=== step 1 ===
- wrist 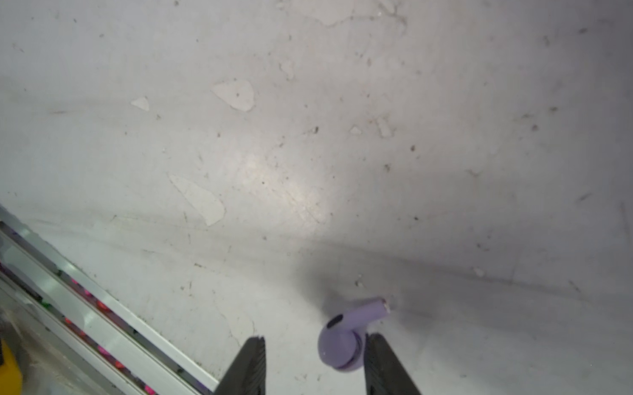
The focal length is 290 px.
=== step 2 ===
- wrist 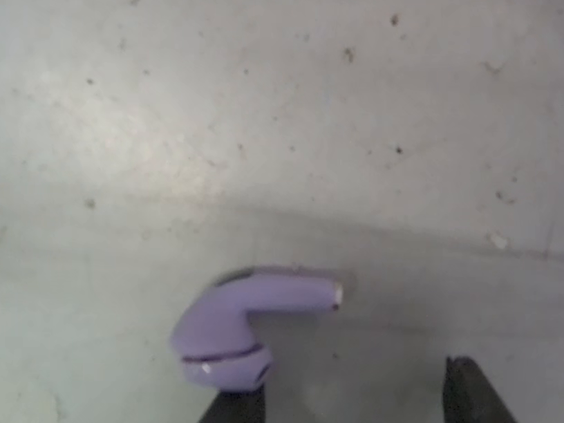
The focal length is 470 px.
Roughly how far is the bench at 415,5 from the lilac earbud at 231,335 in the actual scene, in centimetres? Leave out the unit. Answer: 7.0
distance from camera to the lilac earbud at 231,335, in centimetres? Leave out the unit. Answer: 10.0
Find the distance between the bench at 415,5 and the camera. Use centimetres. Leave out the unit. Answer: 7.9
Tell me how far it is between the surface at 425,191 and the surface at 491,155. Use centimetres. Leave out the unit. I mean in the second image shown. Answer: 1.4
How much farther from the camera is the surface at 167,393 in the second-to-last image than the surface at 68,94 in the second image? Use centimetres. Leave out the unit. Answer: 7.6
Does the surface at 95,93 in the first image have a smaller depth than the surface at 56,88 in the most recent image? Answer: No
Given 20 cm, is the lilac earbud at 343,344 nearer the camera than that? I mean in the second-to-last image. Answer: Yes
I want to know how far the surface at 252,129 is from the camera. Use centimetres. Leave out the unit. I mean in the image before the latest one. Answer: 11.0
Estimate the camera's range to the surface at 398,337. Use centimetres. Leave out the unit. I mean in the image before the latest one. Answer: 11.6
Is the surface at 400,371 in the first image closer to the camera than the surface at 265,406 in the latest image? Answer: Yes
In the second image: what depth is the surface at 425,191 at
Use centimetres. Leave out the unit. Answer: 9.0
